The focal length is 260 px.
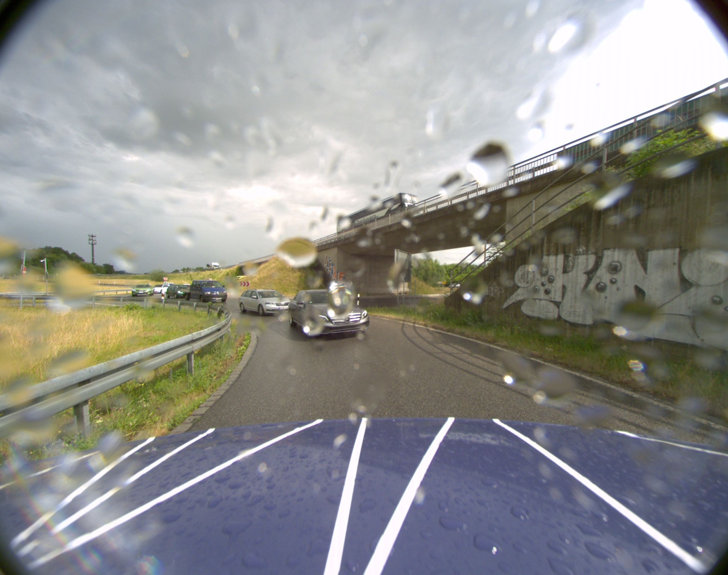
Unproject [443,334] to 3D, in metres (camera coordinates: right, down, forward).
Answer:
(2.47, 1.41, 8.14)

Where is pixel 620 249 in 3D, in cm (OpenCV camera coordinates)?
(559, -89, 560)

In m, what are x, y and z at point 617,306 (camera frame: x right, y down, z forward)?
(5.57, 0.36, 5.64)

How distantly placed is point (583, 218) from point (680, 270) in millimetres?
2264

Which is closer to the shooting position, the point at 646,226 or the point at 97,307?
the point at 646,226

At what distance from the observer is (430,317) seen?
11.7 meters

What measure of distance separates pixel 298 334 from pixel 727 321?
9.64 metres

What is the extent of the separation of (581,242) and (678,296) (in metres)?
2.15

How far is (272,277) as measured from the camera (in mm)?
32423

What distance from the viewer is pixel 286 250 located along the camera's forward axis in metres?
42.7

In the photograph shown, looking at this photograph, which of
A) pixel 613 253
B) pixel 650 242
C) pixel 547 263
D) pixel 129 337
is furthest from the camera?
pixel 129 337

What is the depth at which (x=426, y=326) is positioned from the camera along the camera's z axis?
9551 millimetres

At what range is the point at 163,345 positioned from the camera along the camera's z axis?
803cm

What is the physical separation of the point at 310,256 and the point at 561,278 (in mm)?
28688

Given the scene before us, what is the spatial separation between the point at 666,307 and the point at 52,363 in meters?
13.3

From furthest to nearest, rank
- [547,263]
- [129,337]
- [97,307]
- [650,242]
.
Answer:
[97,307]
[129,337]
[547,263]
[650,242]

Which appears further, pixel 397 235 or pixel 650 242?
pixel 397 235

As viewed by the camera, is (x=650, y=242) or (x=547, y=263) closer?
(x=650, y=242)

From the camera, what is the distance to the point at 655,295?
4991mm

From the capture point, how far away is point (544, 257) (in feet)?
24.3

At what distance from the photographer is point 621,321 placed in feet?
18.1

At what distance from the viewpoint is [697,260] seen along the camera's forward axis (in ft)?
14.6

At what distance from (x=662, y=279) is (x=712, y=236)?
3.08 feet
